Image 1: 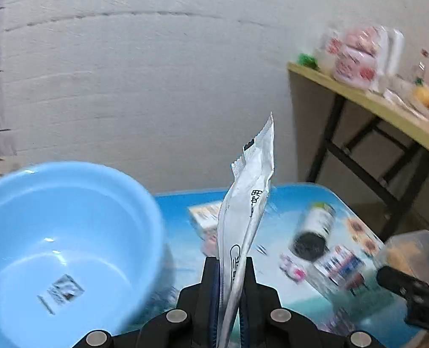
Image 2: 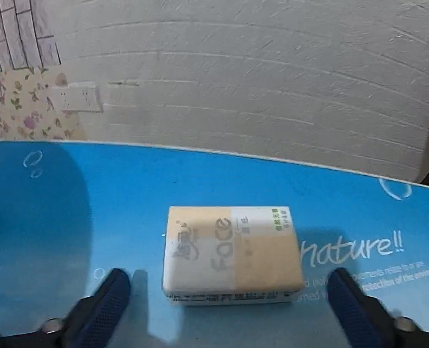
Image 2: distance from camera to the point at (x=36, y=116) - 759 millimeters
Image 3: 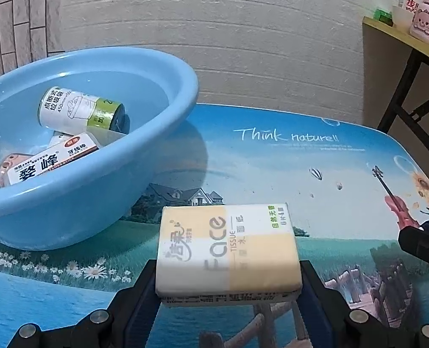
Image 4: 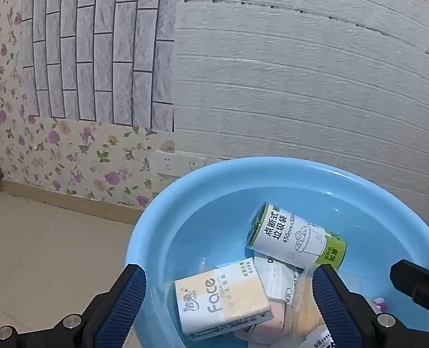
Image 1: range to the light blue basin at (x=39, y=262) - 262 millimeters
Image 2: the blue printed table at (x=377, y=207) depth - 160 millimeters
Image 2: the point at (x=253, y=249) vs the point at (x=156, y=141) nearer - the point at (x=253, y=249)
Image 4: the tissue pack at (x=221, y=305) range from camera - 159 millimeters
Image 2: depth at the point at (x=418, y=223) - 151 millimeters
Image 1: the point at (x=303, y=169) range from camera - 1068 millimeters
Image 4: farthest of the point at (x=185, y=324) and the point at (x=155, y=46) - the point at (x=155, y=46)
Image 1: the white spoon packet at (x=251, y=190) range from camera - 122 millimeters
